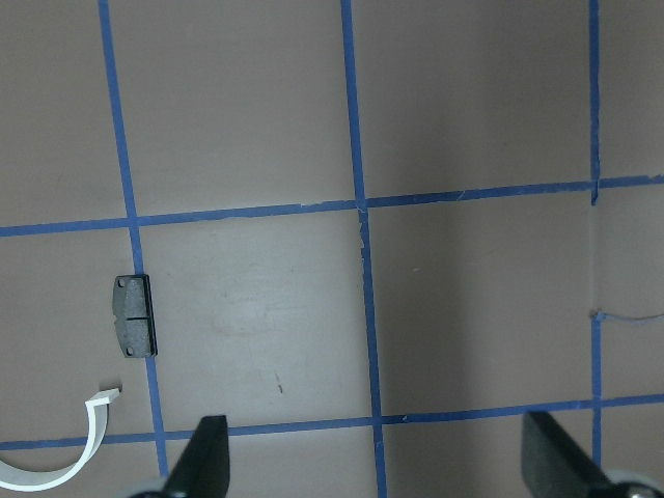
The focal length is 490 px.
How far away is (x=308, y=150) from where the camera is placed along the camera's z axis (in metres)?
0.488

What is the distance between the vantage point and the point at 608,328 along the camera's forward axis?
20.72 inches

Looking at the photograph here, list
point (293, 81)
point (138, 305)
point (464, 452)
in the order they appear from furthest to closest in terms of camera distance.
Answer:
point (464, 452)
point (138, 305)
point (293, 81)

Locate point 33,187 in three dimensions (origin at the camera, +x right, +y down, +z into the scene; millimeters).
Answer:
(-314, -64, 493)

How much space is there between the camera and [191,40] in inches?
18.39

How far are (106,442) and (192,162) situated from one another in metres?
0.330

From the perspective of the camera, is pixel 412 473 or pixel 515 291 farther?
pixel 412 473

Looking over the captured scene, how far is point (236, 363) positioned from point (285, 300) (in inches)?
3.58

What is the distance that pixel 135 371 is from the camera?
0.531 metres

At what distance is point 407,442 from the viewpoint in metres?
0.550

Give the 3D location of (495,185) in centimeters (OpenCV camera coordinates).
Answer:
(15.8, -6.6, 49.5)

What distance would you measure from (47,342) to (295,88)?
38.0 cm

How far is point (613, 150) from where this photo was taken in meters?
0.489

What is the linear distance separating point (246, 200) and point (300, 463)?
30.4cm

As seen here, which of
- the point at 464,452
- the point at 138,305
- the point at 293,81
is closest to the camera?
the point at 293,81

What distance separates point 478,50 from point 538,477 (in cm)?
43.2

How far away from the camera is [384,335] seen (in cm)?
52.4

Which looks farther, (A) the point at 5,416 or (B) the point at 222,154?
(A) the point at 5,416

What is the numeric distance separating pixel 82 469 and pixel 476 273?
1.637 feet

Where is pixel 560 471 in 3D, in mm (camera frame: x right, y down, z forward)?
(54, 54, 118)

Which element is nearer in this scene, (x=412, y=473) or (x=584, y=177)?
(x=584, y=177)

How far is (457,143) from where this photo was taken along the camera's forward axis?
487mm

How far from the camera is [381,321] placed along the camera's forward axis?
521 mm
